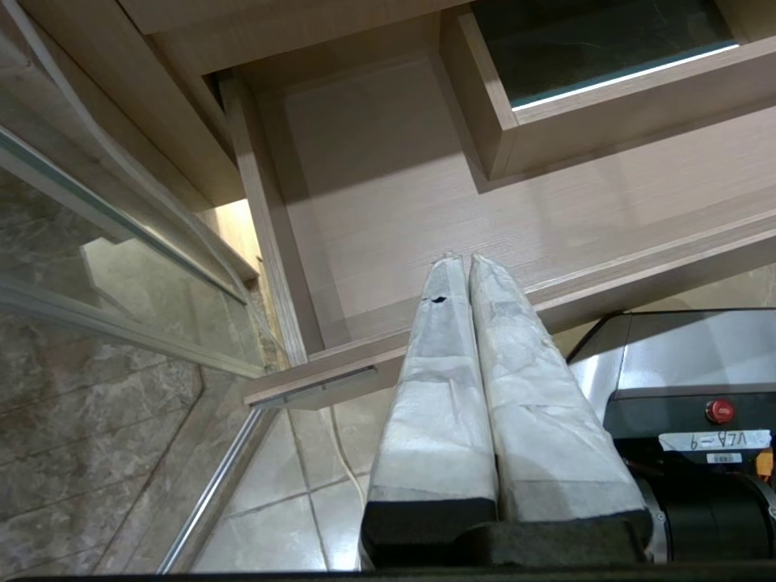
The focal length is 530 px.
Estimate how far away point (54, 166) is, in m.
0.379
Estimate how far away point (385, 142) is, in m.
0.632
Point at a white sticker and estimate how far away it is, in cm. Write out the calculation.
Position in the image: (727, 439)
Endpoints: (660, 442), (770, 438)
Apparent span = sqrt((770 - 660)^2 + (442 - 438)^2) = 110 px
Actual span ≈ 12.1 cm
Distance from the camera = focal length * actual span / apparent span = 530 * 12.1 / 110 = 58.3 cm
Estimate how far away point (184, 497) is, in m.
0.743
